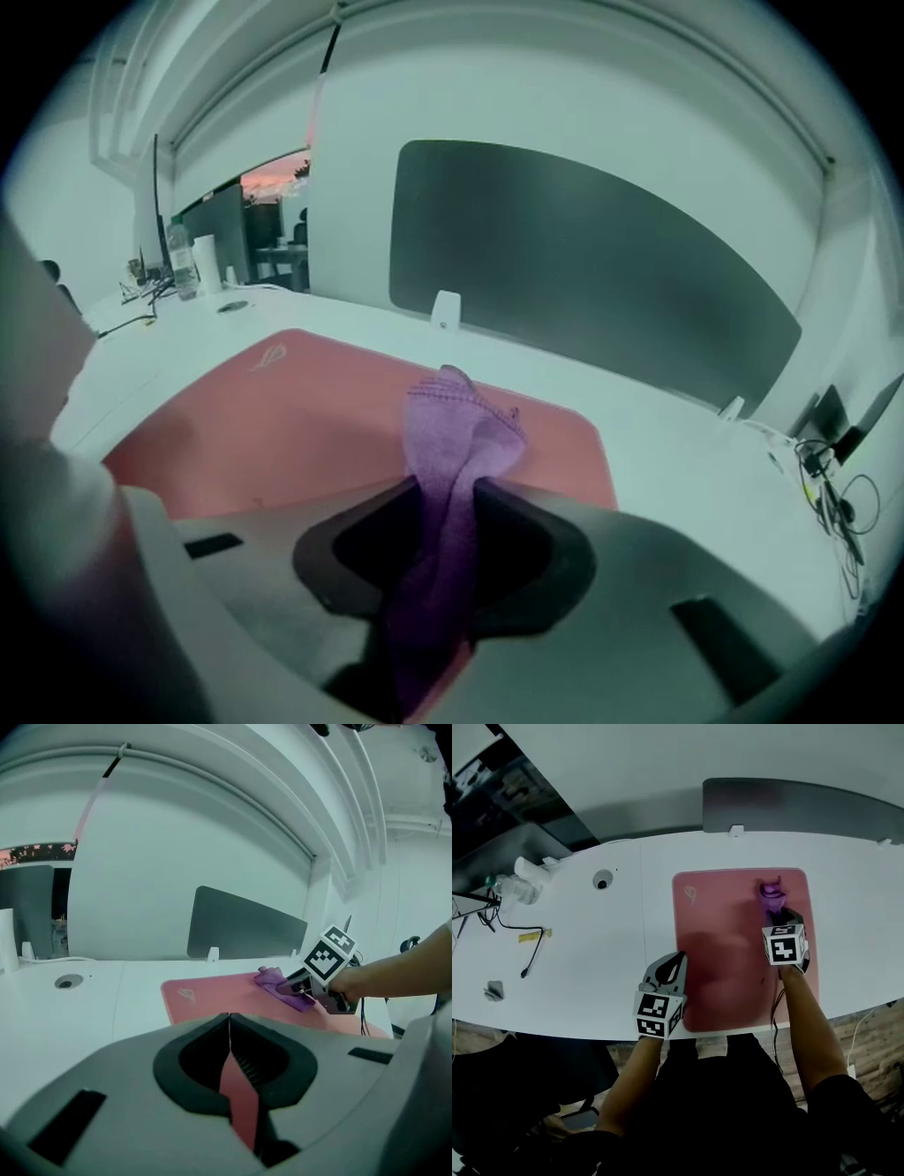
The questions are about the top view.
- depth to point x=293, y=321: 11 inches.
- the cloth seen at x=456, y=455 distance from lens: 4 inches.
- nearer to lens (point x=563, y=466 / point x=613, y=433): Point x=563, y=466.
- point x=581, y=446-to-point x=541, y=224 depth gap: 2 inches.
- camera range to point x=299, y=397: 6 inches.
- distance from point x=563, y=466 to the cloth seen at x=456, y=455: 4 inches.
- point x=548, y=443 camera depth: 6 inches.
